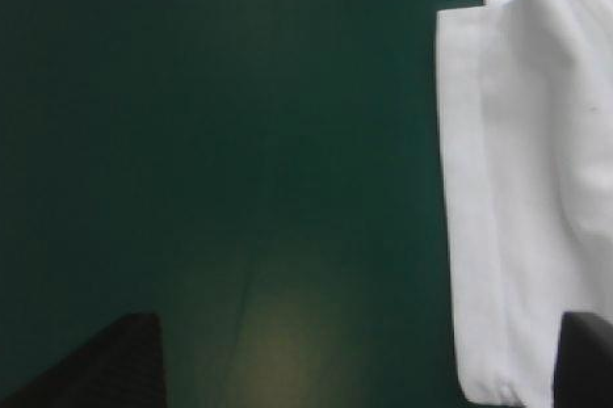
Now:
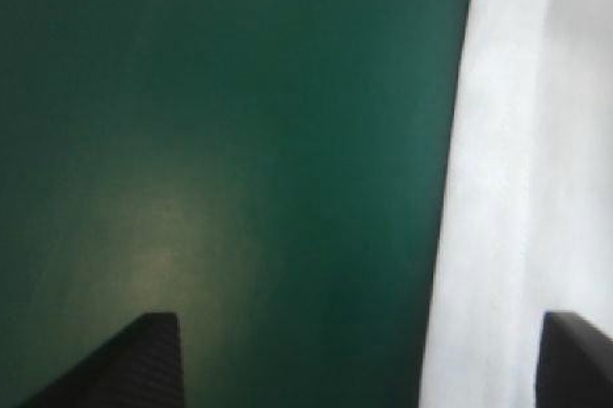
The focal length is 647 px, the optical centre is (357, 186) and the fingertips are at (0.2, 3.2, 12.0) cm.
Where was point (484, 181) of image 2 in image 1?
[467, 209]
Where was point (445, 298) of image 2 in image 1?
[458, 277]
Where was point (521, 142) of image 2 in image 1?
[483, 184]
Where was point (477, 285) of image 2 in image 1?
[475, 268]
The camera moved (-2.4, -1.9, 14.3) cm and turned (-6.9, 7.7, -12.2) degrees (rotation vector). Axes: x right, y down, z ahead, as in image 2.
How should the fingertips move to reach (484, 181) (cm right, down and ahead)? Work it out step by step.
Same point in image 1: (467, 209)
Lens distortion: small
Corrected for the turn = (467, 209) rotated by (6.9, -7.7, 12.2) degrees = (381, 145)
Parallax in x = 381 - 484 = -103 px
Pixels from centre = 381 - 357 = 24 px
Depth = (focal length × move right - pixels from centre × move ahead) / parallax = (647 × (-2.4) - 24 × 14.3) / (-103) = (-1552.8 - 343.2) / (-103) = -1896 / (-103) = 18.4 cm
Right of the camera = (x - centre x) × depth / focal length = (484 - 357) × 18.4 / 647 = 3.6 cm
Down from the camera = (y - centre y) × depth / focal length = (181 - 186) × 18.4 / 647 = -0.1 cm
Offset = (right, down, depth) - fingertips = (3.6, -0.1, 18.4) - (0.2, 3.2, 12.0) = (3.4, -3.3, 6.4) cm
Between the fingers? no
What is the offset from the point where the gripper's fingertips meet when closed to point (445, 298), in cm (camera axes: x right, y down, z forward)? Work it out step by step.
Same point in image 1: (458, 277)
Lens distortion: small
Corrected for the turn = (458, 277) rotated by (6.9, -7.7, 12.2) degrees = (357, 208)
Parallax in y = 208 - 298 = -90 px
Pixels from centre = 208 - 186 = 22 px
Depth = (focal length × move down - pixels from centre × move ahead) / parallax = (647 × (-1.9) - 22 × 14.3) / (-90) = (-1229.3 - 314.6) / (-90) = -1543.9 / (-90) = 17.2 cm
Right of the camera = (x - centre x) × depth / focal length = (445 - 357) × 17.2 / 647 = 2.3 cm
Down from the camera = (y - centre y) × depth / focal length = (298 - 186) × 17.2 / 647 = 3.0 cm
Offset = (right, down, depth) - fingertips = (2.3, 3.0, 17.2) - (0.2, 3.2, 12.0) = (2.1, -0.2, 5.2) cm
Between the fingers? no
